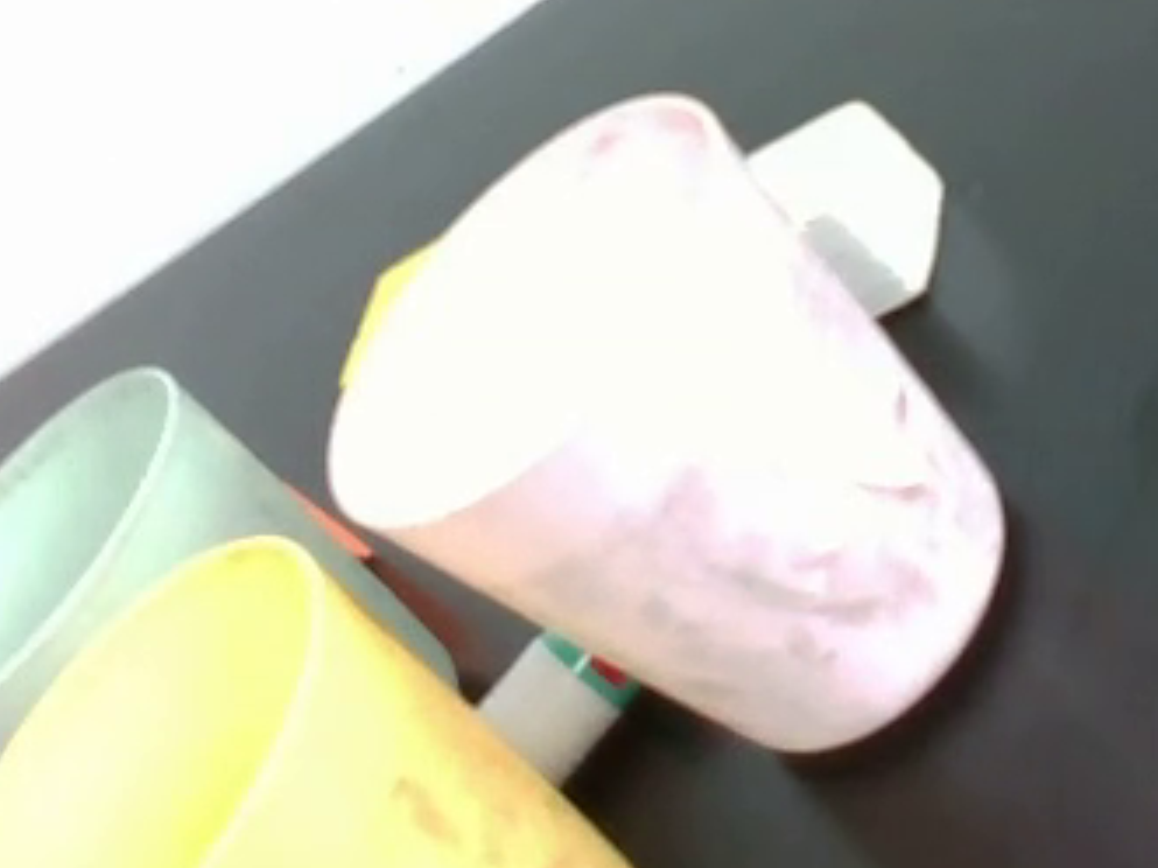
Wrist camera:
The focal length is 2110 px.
<question>Tap the pink cup located at (687, 435) on its left side, camera view. Does the pink cup located at (687, 435) end up closer or farther, relative to the yellow cup located at (285, 817)?
(A) farther (B) closer</question>
<answer>(A) farther</answer>
<question>Relative to the yellow cup located at (285, 817), is steering to the right a move toward or away from it?
(A) toward (B) away from</question>
<answer>(B) away from</answer>
